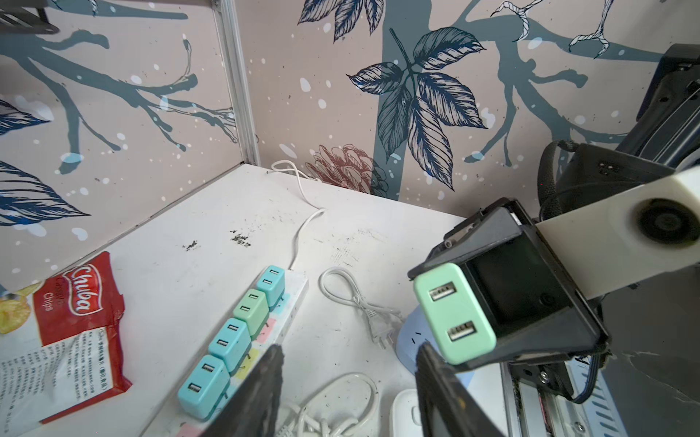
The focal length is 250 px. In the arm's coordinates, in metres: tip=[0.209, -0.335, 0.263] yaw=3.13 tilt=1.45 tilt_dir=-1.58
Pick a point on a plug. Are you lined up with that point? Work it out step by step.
Plug: pixel (205, 386)
Going straight down, the gripper lands: below the picture
Offset right in the picture ≈ -0.132 m
Offset up in the picture ≈ 0.062 m
Picture right, in the arm's axes = (cos(yaw), sin(yaw)) = (cos(3.13), sin(3.13)) = (-1.000, 0.012)
Picture up, in the arm's axes = (-sin(yaw), cos(yaw)) = (-0.012, -1.000)
Move = offset right · picture right + offset up · picture up = -0.132 · (-1.000, 0.012) + 0.062 · (-0.012, -1.000) = (0.131, -0.064) m
Goal = tip + move = (0.209, -0.335) + (0.131, -0.064) = (0.340, -0.399) m
Length of the move = √(0.131² + (-0.064)²) = 0.146 m
Lined up (within 0.02 m)? 0.146 ≥ 0.02, so no
